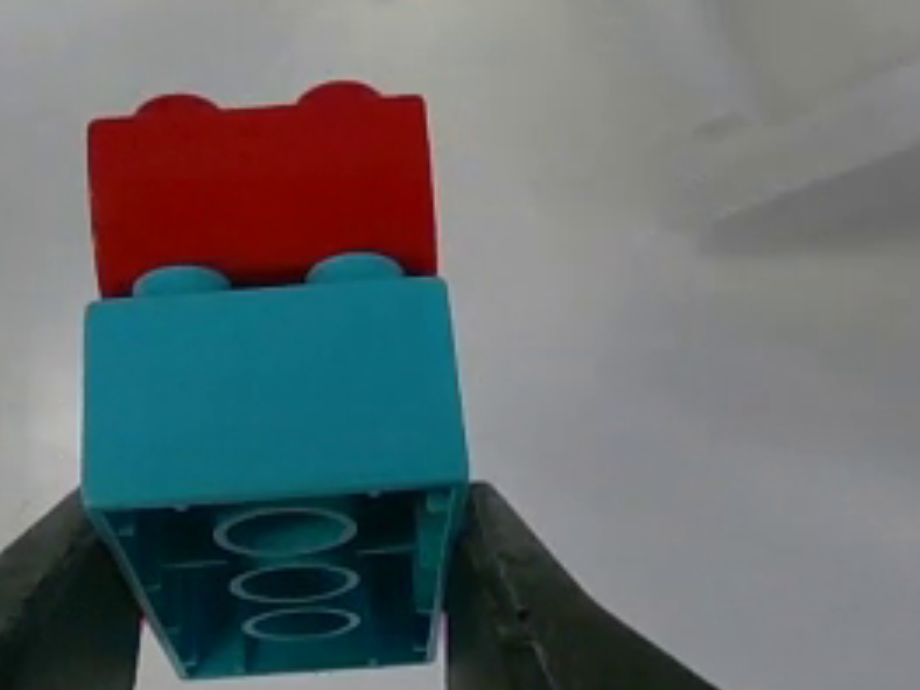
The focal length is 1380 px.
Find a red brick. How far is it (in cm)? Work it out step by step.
Location: (264, 190)
Edge pixels: (89, 198), (431, 175)
Span in pixels = √((431 - 89)² + (198 - 175)²) = 343 px
True span ≈ 3.2 cm
Distance = focal length × true span / span in pixels = 1380 × 3.2 / 343 = 12.9 cm
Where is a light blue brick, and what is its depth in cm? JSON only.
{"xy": [271, 471], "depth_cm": 11.2}
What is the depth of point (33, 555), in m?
0.118
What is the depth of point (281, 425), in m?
0.114
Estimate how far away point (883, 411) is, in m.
0.279
